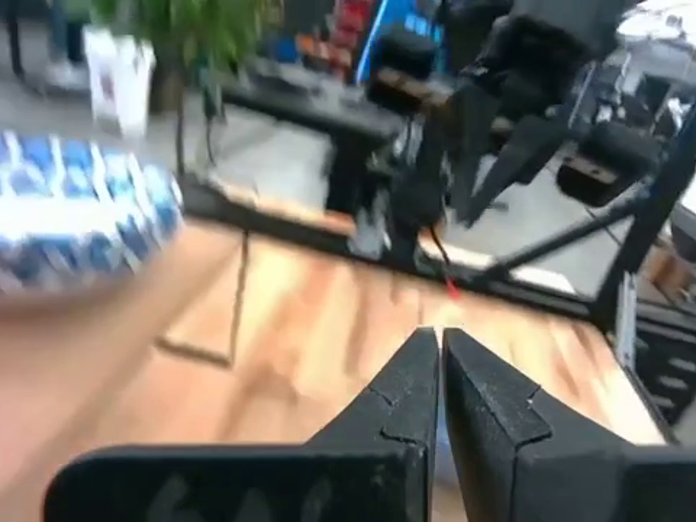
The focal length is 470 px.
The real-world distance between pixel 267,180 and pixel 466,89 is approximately 325 cm.
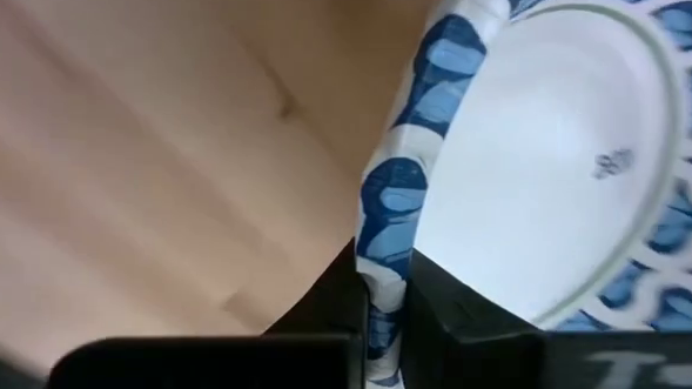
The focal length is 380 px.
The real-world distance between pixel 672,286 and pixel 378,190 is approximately 17 cm.
